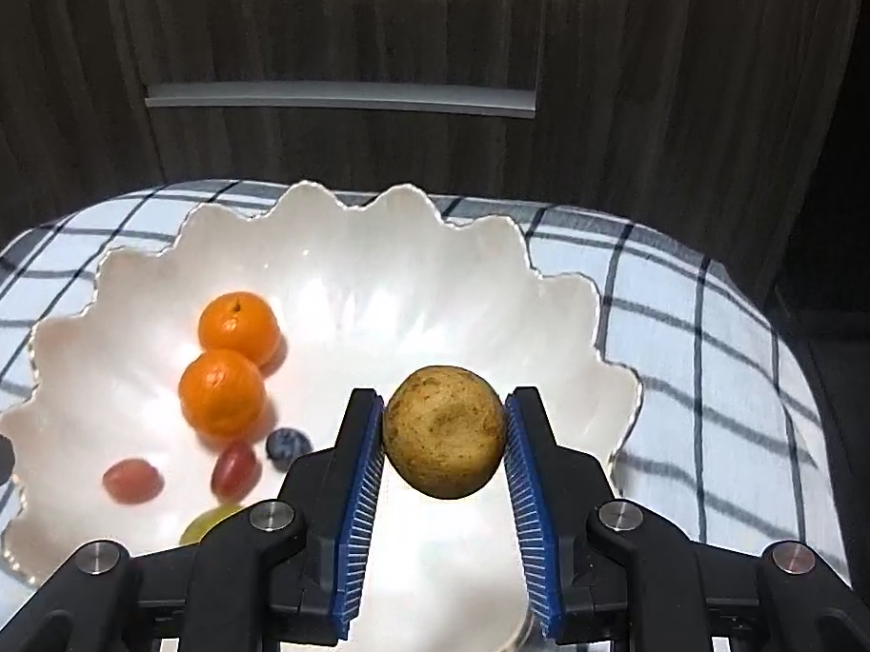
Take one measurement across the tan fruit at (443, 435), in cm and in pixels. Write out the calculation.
Actual size ≈ 2.6 cm
Opposite edges: (443, 365), (443, 498)
Size in pixels = 498 - 365 = 133 px
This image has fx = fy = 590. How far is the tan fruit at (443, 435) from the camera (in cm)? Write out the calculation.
Depth = focal length * actual size / size in pixels = 590 * 2.6 / 133 = 11.5 cm
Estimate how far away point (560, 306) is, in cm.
27.7
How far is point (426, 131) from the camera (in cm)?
78.5
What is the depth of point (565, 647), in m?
0.193
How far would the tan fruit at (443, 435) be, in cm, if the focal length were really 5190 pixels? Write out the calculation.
Depth = focal length * actual size / size in pixels = 5190 * 2.6 / 133 = 101.5 cm
